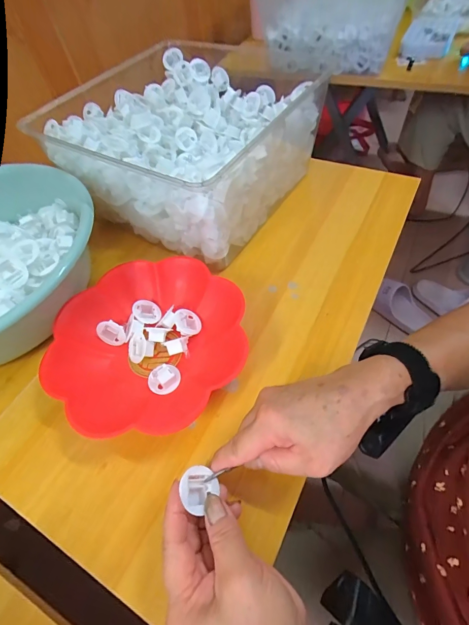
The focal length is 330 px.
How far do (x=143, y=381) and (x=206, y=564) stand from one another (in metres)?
0.17

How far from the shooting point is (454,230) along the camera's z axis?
1063 millimetres

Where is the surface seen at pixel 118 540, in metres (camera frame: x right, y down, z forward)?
(-0.095, 0.186, 0.269)

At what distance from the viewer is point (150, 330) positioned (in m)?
0.35

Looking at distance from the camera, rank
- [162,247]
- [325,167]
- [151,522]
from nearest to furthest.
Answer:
[151,522] → [162,247] → [325,167]

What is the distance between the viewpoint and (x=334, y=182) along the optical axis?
1.704 feet

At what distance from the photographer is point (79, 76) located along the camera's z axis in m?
0.60

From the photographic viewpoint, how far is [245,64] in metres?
0.72

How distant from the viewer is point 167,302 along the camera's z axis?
0.39m

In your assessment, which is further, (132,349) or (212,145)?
(212,145)

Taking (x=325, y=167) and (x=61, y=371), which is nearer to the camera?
(x=61, y=371)

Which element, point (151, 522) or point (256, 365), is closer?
point (151, 522)

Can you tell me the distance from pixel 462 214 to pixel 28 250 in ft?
4.29

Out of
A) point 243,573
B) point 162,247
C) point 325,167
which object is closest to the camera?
point 243,573

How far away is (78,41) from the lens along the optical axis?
571mm

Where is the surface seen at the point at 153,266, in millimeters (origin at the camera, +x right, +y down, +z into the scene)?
(-96, -54, 388)

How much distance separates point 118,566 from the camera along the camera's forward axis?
25.8 cm

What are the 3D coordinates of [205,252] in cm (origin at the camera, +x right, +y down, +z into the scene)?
(-3.4, -7.1, 39.3)

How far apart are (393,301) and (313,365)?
0.68 meters

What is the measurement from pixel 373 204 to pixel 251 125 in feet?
0.71

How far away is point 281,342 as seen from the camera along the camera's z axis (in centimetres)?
36.2

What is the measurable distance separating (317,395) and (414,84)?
76.1cm

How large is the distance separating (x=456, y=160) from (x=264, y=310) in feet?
3.97
